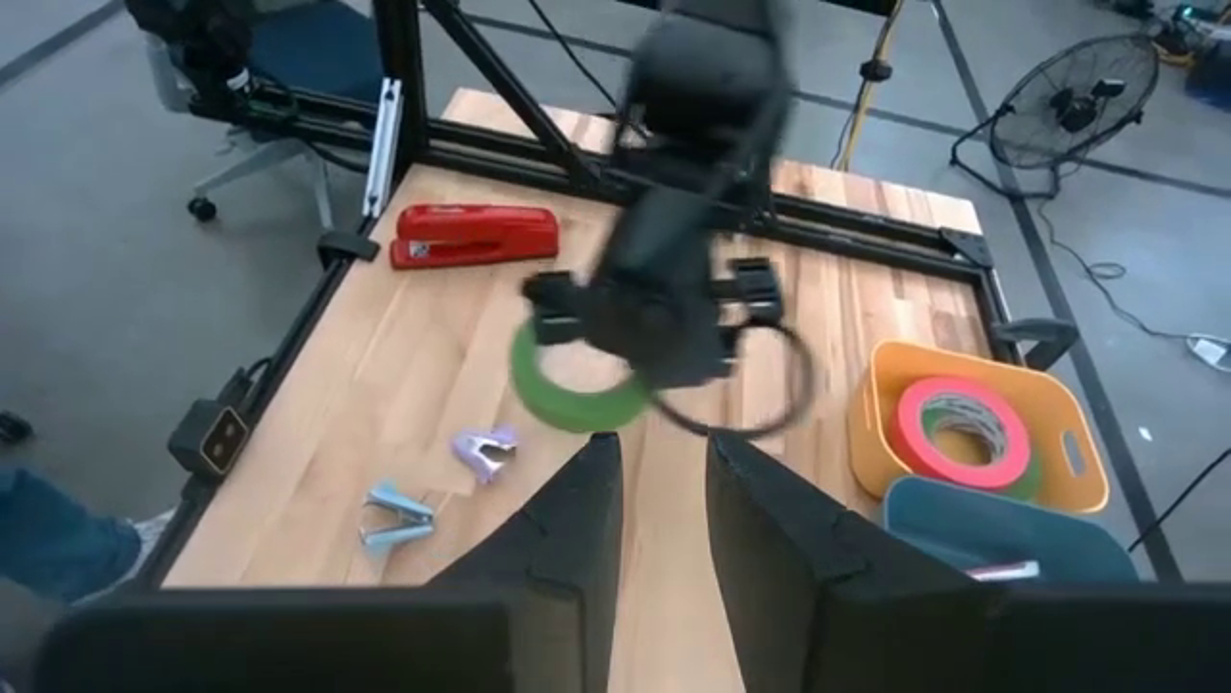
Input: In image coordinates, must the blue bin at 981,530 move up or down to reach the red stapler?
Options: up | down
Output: up
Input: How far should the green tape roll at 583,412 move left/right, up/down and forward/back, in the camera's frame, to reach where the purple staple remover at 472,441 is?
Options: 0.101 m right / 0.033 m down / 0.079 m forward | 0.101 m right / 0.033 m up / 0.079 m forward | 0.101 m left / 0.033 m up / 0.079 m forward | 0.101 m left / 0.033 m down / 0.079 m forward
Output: 0.101 m left / 0.033 m down / 0.079 m forward
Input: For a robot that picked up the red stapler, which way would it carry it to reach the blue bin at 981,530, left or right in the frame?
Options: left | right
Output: right
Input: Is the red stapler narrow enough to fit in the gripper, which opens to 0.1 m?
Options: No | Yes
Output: Yes
